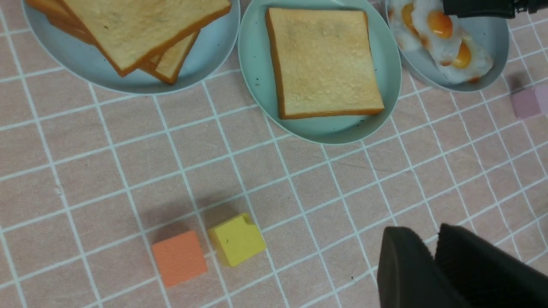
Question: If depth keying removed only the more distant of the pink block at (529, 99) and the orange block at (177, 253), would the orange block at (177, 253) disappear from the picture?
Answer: no

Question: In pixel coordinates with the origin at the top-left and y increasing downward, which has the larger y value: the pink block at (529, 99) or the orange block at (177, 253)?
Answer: the orange block

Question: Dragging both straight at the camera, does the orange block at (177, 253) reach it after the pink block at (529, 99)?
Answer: no

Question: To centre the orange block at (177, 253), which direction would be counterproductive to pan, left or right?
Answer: right

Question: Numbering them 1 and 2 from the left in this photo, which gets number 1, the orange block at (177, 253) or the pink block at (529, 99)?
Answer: the orange block

